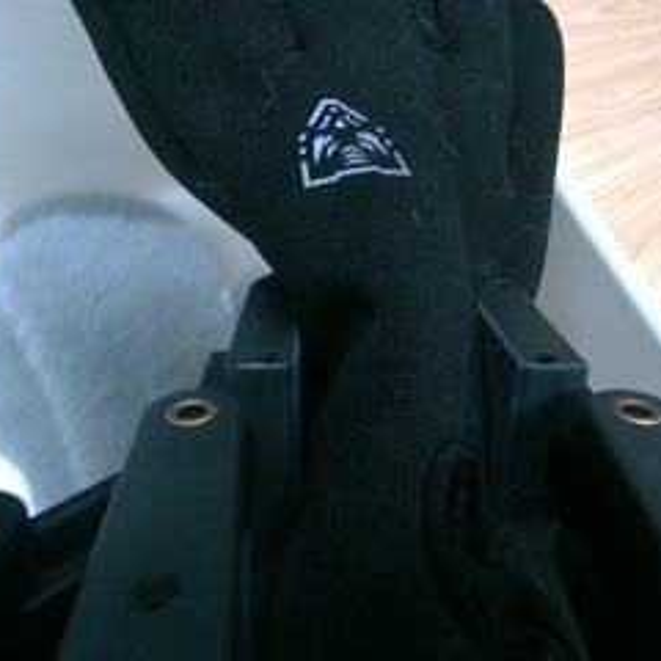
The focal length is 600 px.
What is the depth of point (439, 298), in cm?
8.9
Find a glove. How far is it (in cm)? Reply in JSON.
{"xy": [375, 276], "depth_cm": 8.9}
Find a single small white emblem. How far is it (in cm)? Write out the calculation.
Position in the image: (348, 147)
Edges: (297, 146), (385, 135)
Span in the image = √((385 - 297)² + (146 - 135)²) = 89 px
Actual span ≈ 1.4 cm
Distance = focal length × actual span / span in the image = 600 × 1.4 / 89 = 9.4 cm
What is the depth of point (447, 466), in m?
0.081
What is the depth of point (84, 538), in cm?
7.0
